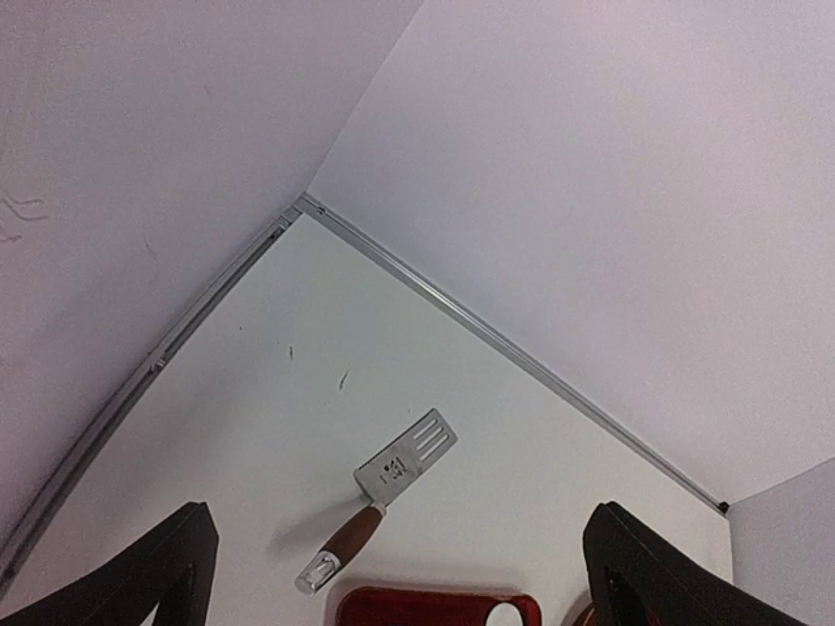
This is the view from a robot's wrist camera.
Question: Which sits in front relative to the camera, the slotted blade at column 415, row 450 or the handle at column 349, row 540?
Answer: The handle

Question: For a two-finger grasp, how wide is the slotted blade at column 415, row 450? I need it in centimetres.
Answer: 4.7 centimetres

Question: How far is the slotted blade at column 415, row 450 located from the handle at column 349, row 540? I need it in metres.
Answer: 0.153 metres

